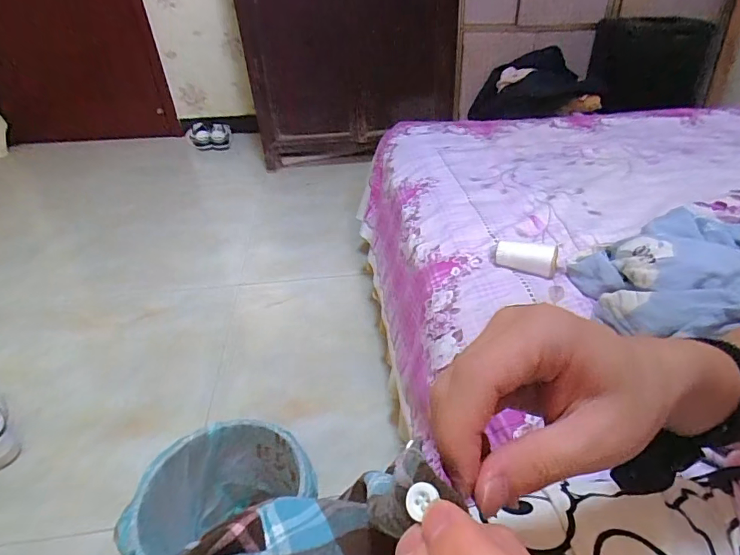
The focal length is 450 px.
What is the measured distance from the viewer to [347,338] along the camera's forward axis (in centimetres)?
138.9

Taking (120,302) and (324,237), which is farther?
(324,237)

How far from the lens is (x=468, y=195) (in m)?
1.081

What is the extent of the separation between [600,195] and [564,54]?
1438mm

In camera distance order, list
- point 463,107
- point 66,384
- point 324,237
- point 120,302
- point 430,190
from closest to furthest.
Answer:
1. point 430,190
2. point 66,384
3. point 120,302
4. point 324,237
5. point 463,107

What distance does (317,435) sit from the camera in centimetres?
108.1

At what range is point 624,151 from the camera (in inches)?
51.74

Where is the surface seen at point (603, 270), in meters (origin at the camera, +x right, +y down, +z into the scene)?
(0.393, -0.013, 0.731)

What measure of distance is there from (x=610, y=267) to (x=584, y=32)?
1.933 m

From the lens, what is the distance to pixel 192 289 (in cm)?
161.5

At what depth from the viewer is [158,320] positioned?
150.3 centimetres

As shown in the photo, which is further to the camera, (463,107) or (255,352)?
(463,107)

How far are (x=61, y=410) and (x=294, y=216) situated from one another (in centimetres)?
110.8

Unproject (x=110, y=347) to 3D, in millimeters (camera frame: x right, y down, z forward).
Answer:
(-753, 204, 1402)

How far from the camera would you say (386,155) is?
137.8 cm

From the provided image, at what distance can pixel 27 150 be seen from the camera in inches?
93.19

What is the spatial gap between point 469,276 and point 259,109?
1673 millimetres

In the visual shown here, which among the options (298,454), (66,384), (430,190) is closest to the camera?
(298,454)

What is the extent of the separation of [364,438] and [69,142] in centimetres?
228.6

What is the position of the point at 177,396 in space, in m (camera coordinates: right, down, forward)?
(-0.508, 0.319, 1.266)

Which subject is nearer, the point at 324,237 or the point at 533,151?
the point at 533,151

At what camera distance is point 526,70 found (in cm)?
218.6

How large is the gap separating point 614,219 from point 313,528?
0.916 meters
